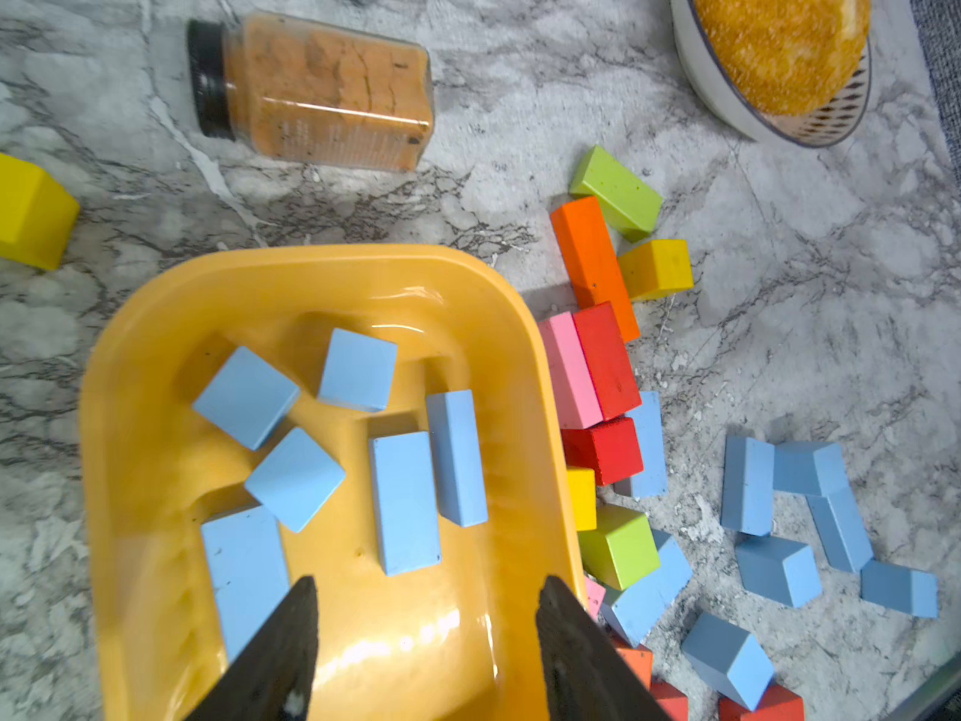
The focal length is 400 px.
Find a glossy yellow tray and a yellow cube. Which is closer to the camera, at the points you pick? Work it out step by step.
Glossy yellow tray: pixel (427, 637), depth ≈ 20.1 cm
Yellow cube: pixel (656, 266), depth ≈ 24.2 cm
Compare the depths: 20.1 < 24.2
Closer: glossy yellow tray
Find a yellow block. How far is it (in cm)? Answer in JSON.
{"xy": [584, 497], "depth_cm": 20.9}
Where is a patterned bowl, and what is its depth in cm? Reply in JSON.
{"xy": [820, 128], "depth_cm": 31.5}
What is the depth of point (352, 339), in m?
0.176
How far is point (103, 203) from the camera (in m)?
0.179
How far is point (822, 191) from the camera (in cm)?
35.1
